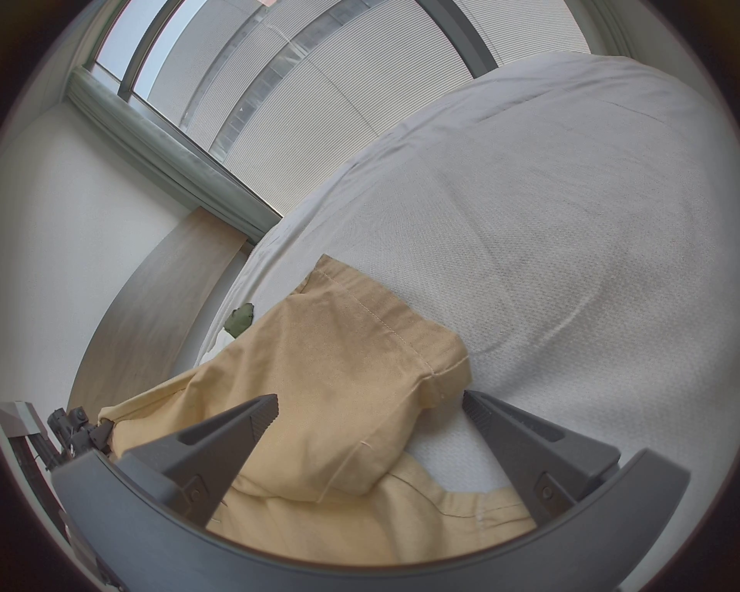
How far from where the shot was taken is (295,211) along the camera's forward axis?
84.6 centimetres

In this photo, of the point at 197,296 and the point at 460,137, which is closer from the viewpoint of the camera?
the point at 460,137

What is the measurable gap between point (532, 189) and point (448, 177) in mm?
97

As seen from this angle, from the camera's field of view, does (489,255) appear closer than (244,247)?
Yes

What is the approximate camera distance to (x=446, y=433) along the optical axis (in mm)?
75

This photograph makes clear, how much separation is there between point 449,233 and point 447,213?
2.7 cm

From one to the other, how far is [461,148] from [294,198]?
1.103 meters

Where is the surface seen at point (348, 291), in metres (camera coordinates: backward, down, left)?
(-0.159, -0.004, 0.017)

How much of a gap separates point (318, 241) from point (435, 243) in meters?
0.241

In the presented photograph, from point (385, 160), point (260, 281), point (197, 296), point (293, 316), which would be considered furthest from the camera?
point (197, 296)

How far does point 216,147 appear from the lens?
2.671 feet

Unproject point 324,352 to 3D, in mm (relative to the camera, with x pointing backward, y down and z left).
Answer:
(-135, 39, 31)

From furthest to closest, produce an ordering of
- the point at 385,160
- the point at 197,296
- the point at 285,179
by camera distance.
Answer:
the point at 285,179 → the point at 197,296 → the point at 385,160

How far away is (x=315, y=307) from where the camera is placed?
166 mm

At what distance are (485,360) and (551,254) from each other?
6.6cm

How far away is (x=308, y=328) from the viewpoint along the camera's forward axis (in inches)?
6.19

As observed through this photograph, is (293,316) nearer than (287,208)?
Yes

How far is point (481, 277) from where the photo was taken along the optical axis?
0.342 ft

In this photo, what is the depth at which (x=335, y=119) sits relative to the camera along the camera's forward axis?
2.529 feet

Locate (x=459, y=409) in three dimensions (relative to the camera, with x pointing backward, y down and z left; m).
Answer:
(-0.078, 0.051, -0.041)

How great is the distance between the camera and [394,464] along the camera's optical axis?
0.067 meters

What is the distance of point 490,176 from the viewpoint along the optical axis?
0.463 feet

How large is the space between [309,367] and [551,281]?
152 millimetres
